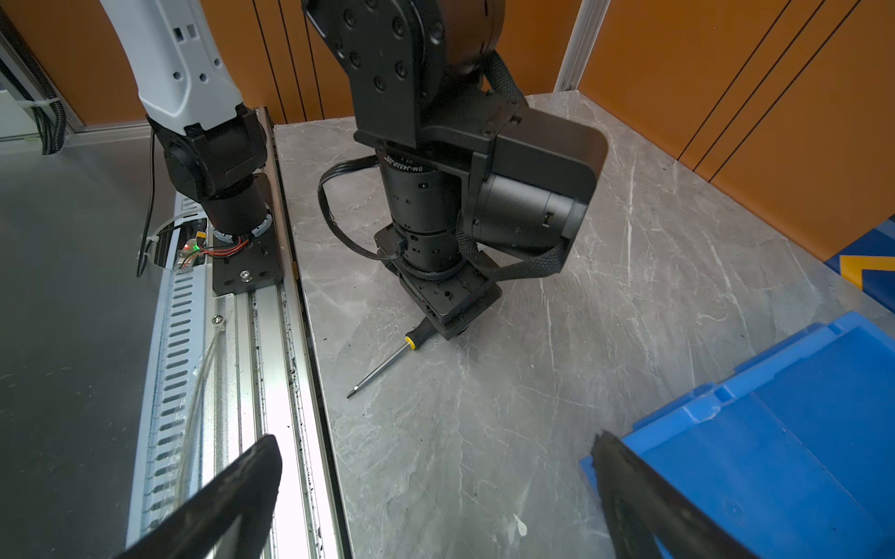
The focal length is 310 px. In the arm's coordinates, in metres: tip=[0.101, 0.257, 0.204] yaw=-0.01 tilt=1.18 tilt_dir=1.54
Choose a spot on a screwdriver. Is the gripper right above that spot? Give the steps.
Screwdriver: at (415, 338)
Where the gripper would land: (417, 516)
Gap right in the image ≈ -0.007 m
Gap up in the image ≈ 0.132 m
Image right, in the arm's axes = (cos(yaw), sin(yaw)) = (cos(-0.01), sin(-0.01)) = (1.000, -0.010)
Image up, in the arm's axes = (-sin(yaw), cos(yaw)) = (0.010, 1.000)
Move = gap right × image right + gap up × image up = -0.007 × (1.000, -0.010) + 0.132 × (0.010, 1.000) = (-0.006, 0.132) m
Target = tip + move = (0.101, 0.257) + (-0.006, 0.132) = (0.095, 0.389) m
Length of the move = √((-0.006)² + 0.132²) = 0.132 m
Lined up (within 0.02 m)? 0.132 ≥ 0.02, so no
